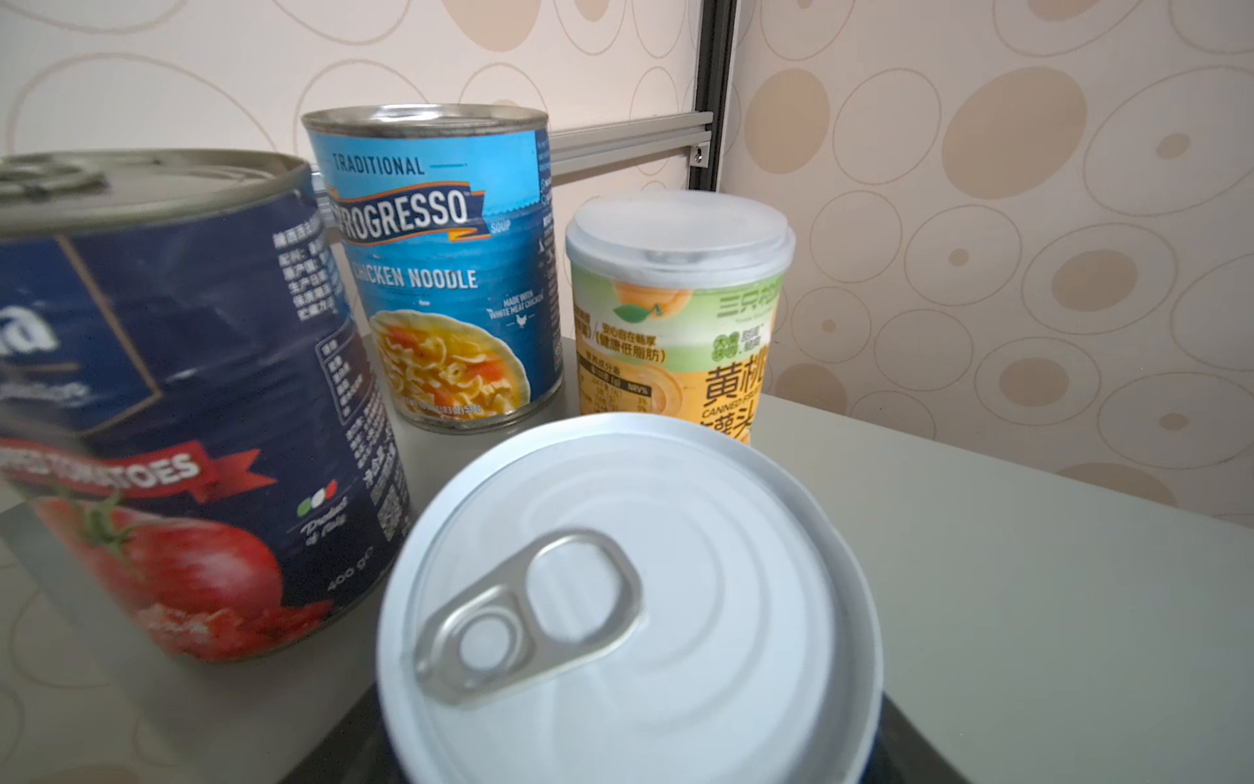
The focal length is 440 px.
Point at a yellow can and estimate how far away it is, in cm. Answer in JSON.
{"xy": [681, 259], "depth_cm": 12.0}
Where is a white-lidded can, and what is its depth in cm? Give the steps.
Position in the image: (629, 624)
Edges: (385, 598), (871, 598)
Span in the image = 871 - 385 = 486 px
Physical span ~ 7.5 cm
Depth = focal length * physical span / span in the image = 440 * 7.5 / 486 = 6.8 cm
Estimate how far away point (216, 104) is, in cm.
23.3
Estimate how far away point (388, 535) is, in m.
0.14
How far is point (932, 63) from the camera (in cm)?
44.1
